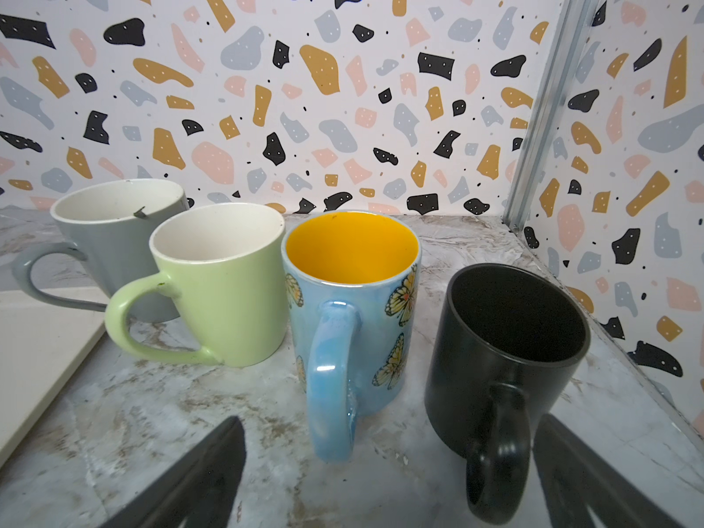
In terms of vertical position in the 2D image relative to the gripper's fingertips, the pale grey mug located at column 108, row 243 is further up.
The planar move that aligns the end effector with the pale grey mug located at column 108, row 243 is 7.9 inches left and 0.3 inches up.
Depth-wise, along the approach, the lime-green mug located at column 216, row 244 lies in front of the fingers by 5.7 inches.
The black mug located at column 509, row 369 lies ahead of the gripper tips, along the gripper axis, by 1.8 inches.
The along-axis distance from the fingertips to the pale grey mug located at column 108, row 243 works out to 5.0 inches.
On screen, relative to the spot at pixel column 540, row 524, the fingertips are higher.
